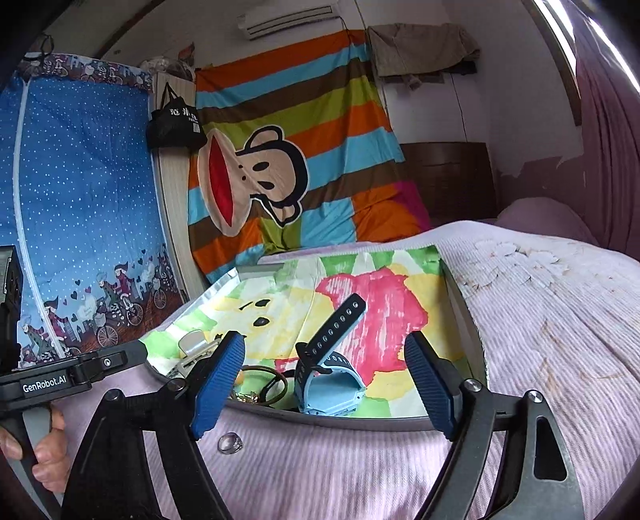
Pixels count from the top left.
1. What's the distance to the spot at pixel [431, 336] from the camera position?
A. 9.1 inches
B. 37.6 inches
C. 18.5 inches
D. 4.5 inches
A. 9.1 inches
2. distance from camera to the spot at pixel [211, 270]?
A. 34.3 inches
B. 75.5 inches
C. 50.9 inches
C. 50.9 inches
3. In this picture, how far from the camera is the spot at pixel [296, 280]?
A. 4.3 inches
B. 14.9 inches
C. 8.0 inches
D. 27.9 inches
B. 14.9 inches
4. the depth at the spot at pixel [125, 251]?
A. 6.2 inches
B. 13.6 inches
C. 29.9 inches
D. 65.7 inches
C. 29.9 inches
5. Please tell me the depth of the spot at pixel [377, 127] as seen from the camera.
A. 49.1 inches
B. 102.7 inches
A. 49.1 inches
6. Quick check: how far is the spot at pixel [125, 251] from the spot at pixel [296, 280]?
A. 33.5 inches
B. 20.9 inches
A. 33.5 inches
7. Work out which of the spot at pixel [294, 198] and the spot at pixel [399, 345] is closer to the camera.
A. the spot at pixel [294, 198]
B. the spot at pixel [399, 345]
B. the spot at pixel [399, 345]
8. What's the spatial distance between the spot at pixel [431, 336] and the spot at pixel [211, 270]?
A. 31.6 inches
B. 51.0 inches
B. 51.0 inches
